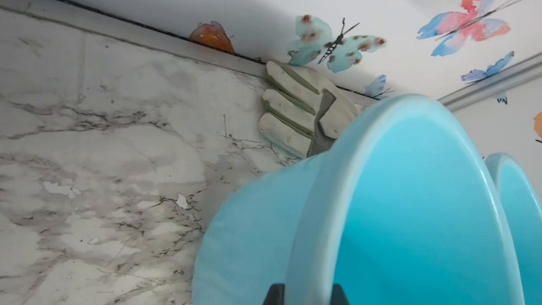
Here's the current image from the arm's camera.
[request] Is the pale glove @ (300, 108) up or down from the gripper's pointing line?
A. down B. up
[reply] A. down
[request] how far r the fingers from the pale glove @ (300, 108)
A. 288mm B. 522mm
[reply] A. 288mm
